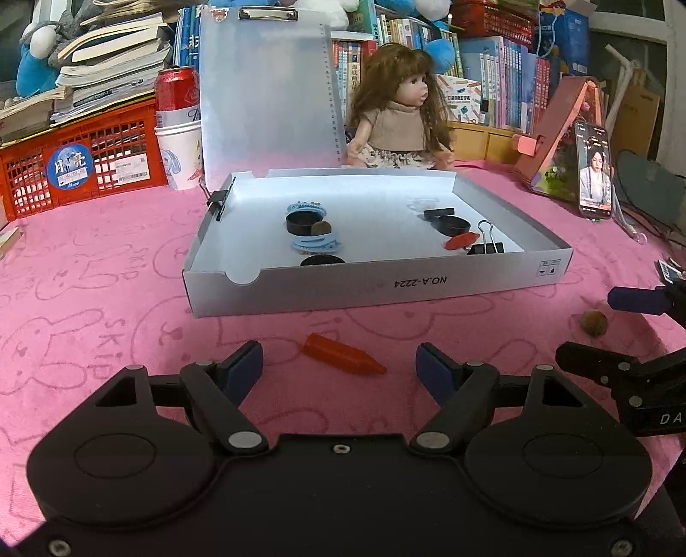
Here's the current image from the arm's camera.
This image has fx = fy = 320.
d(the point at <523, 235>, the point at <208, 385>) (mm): 313
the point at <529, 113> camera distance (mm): 652
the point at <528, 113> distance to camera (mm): 653
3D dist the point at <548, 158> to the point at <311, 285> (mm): 507
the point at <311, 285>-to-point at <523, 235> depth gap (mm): 99
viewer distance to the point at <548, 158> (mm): 453
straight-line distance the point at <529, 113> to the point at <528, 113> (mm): 3
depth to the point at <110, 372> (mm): 143
